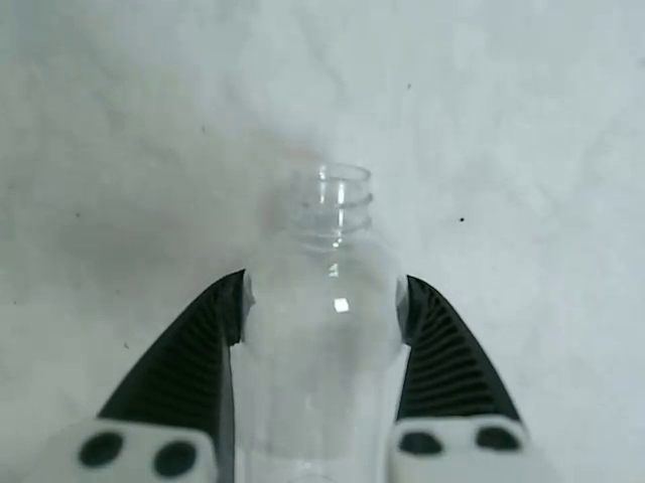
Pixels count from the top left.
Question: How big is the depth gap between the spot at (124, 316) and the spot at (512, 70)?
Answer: 28 mm

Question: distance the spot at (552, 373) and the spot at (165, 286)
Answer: 125 mm

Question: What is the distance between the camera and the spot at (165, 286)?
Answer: 137 mm

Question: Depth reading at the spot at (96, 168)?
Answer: 126 mm

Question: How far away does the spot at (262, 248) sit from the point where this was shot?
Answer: 133 mm

